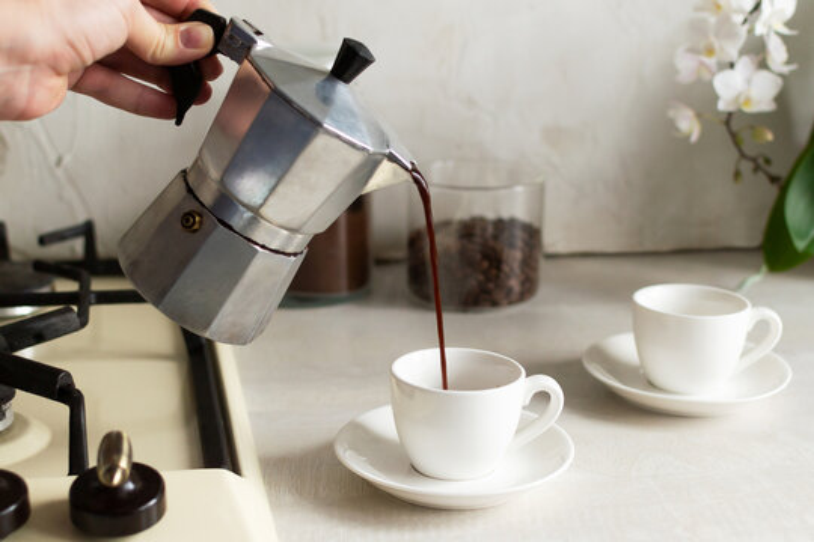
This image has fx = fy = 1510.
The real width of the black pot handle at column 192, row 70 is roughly 1.8 cm.
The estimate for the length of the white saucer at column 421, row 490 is 11.5 cm.
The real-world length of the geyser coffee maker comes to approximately 15.9 cm.
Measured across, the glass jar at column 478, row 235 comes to 9.5 cm.
